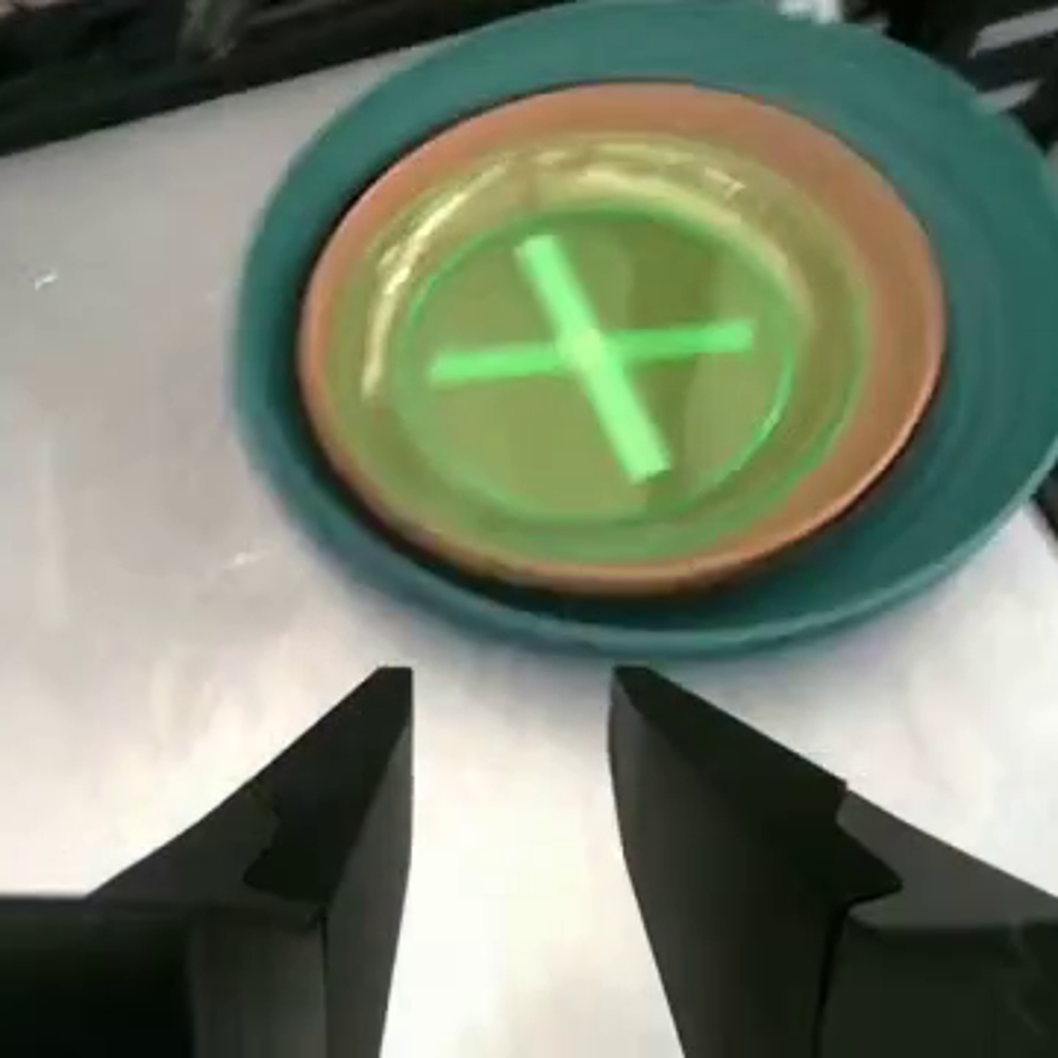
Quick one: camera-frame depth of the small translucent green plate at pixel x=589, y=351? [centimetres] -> ~28.3 centimetres.
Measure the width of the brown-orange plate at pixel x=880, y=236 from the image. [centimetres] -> ~18.2 centimetres.
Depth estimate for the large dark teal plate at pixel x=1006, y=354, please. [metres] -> ~0.259 metres.
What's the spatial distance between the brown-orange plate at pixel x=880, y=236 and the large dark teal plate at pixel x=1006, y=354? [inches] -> ~1.9 inches.
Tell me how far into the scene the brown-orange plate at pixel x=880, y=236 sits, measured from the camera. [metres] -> ~0.277 metres.
